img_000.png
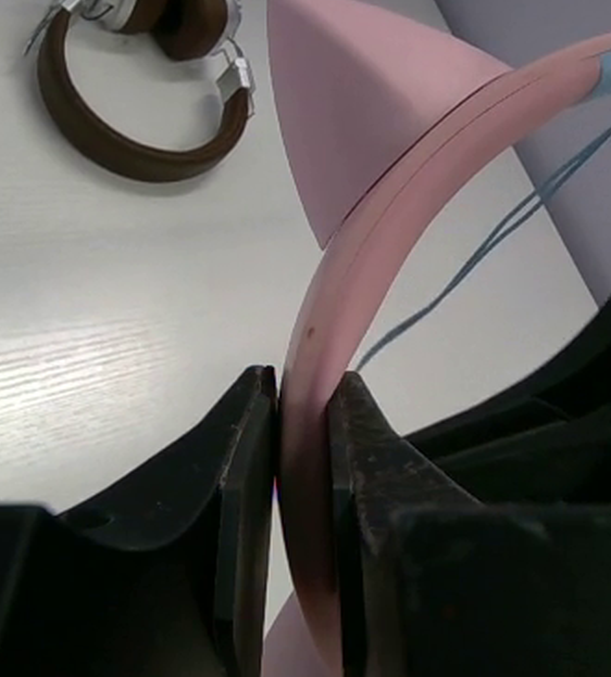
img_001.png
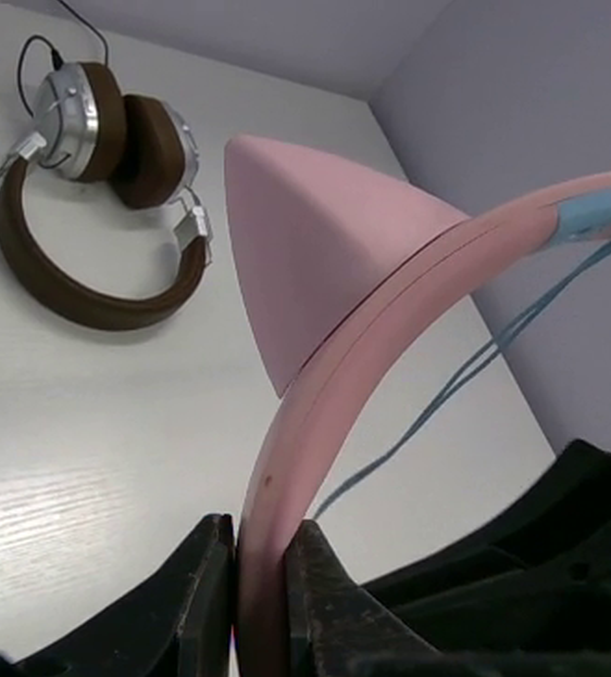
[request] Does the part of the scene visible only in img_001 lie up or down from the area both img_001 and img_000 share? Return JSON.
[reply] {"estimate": "up"}
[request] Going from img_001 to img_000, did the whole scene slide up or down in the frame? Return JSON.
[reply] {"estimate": "up"}
